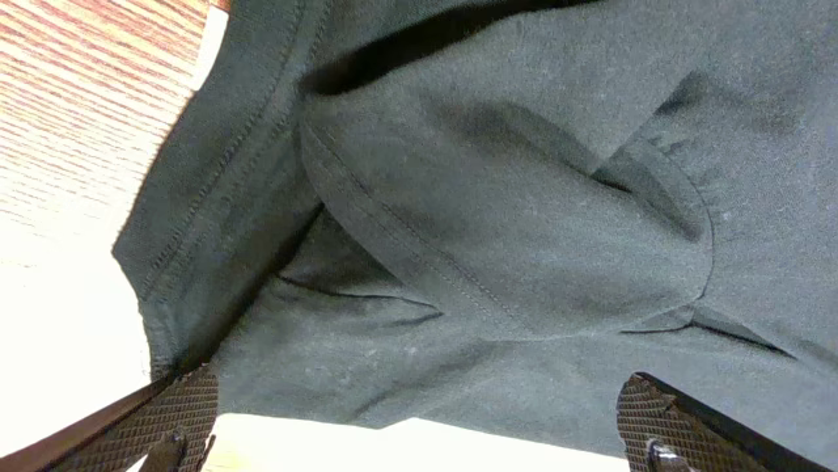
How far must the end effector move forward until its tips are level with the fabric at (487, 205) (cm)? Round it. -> 8 cm.
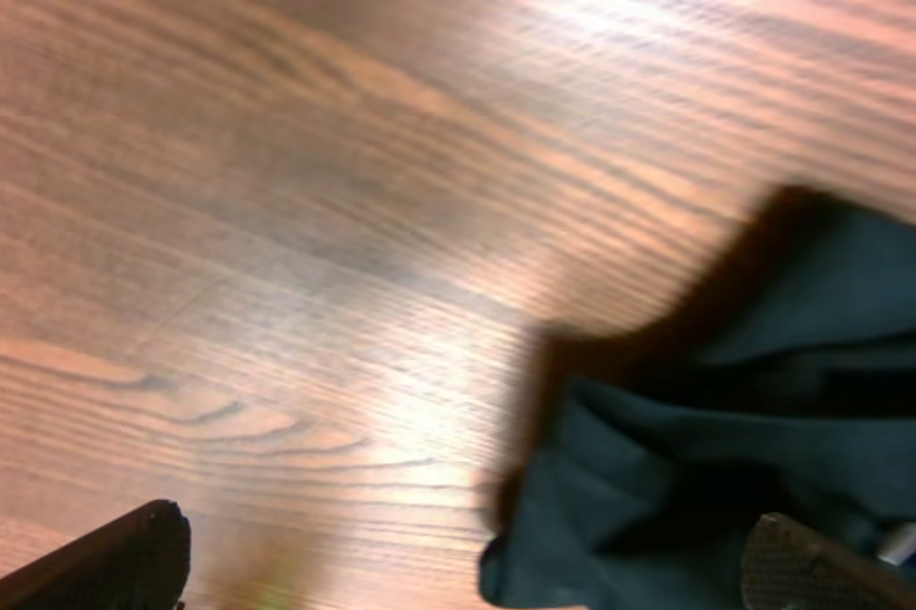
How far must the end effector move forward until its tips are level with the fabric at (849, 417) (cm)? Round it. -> 13 cm.
